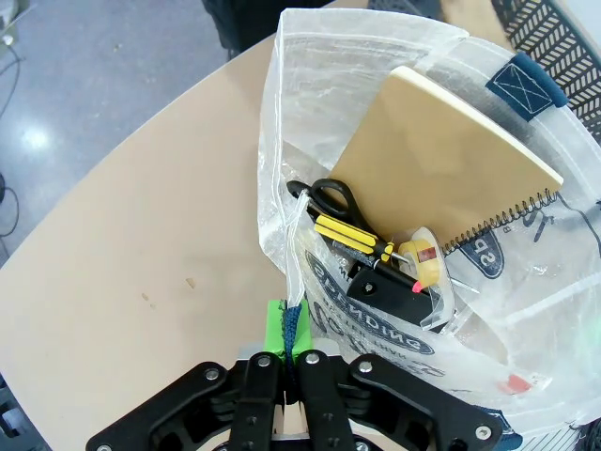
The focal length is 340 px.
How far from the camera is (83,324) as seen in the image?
0.353 meters

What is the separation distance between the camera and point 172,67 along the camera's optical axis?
1328 millimetres

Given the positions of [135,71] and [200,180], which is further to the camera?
[135,71]

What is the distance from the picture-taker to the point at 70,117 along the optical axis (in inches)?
51.49

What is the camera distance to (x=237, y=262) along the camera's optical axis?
14.30 inches

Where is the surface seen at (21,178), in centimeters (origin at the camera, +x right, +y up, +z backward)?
(-148.3, 32.9, -129.2)

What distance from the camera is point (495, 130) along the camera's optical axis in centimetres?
15.2

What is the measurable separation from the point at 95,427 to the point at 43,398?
9.7 cm

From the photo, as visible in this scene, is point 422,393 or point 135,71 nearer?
point 422,393

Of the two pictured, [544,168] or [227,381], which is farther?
[544,168]

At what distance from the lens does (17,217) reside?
1290 mm

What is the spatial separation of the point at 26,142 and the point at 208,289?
1.755m

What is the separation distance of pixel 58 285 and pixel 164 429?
39.1 cm

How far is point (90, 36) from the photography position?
1.320m

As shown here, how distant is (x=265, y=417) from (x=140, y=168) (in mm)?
362

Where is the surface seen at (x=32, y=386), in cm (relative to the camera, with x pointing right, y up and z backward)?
(-40.1, -21.2, -34.5)

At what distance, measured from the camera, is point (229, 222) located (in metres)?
0.365
